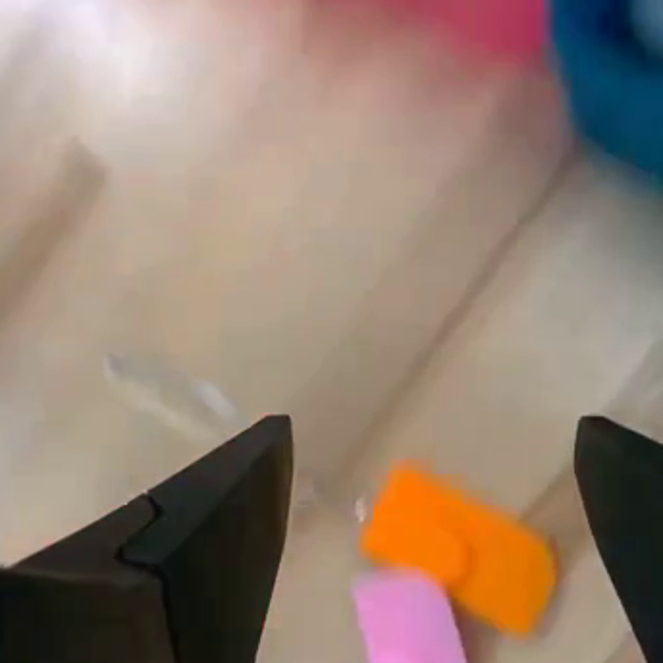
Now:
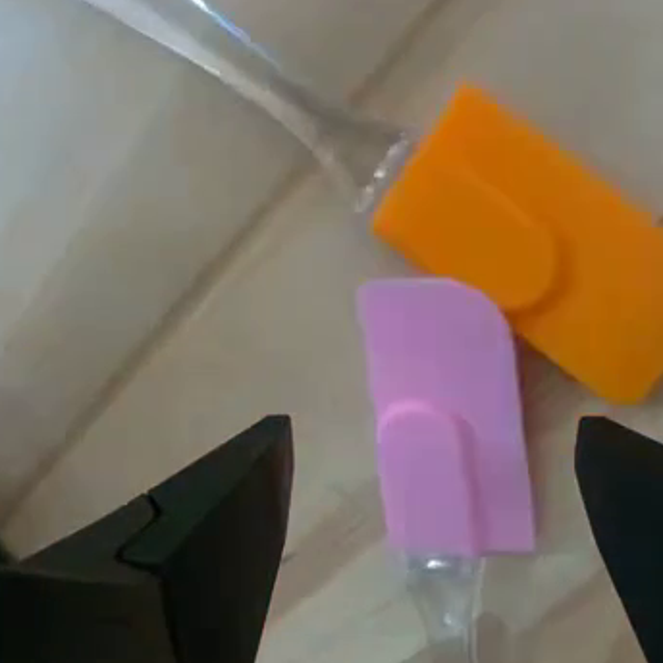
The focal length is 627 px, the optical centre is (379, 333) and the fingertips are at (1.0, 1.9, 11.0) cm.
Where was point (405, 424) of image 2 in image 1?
out of view
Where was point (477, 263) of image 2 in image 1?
[423, 560]
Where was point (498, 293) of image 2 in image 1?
[438, 572]
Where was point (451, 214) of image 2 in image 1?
[405, 534]
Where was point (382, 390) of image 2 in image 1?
[374, 650]
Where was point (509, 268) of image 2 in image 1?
[442, 559]
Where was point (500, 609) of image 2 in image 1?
out of view
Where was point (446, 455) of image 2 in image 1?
out of view
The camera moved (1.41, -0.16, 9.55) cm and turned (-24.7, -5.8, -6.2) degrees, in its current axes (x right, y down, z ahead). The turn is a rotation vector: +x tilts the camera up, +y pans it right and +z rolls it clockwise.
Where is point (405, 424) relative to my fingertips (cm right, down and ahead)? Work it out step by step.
In image 1: out of view, so can't triangulate
Depth ≈ 13.1 cm
Right of the camera = (x - centre x) * depth / focal length = (405 - 379) * 13.1 / 627 = 0.5 cm
Down from the camera = (y - centre y) * depth / focal length = (424 - 333) * 13.1 / 627 = 1.9 cm
From the fingertips = (right, down, depth) - fingertips = (0.5, 1.9, 13.1) - (1.0, 1.9, 11.0) = (-0.5, 0.0, 2.1) cm
Would closing now pinch that exact spot? no
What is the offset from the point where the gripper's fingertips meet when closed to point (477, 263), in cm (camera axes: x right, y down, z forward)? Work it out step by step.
In image 1: (423, 560)
Lens distortion: small, but there's too little parallax to triangulate reliably
Depth ≈ 11.7 cm
Right of the camera = (x - centre x) * depth / focal length = (477 - 379) * 11.7 / 627 = 1.8 cm
Down from the camera = (y - centre y) * depth / focal length = (263 - 333) * 11.7 / 627 = -1.3 cm
From the fingertips = (right, down, depth) - fingertips = (1.8, -1.3, 11.7) - (1.0, 1.9, 11.0) = (0.8, -3.2, 0.7) cm
Would closing now pinch that exact spot? no
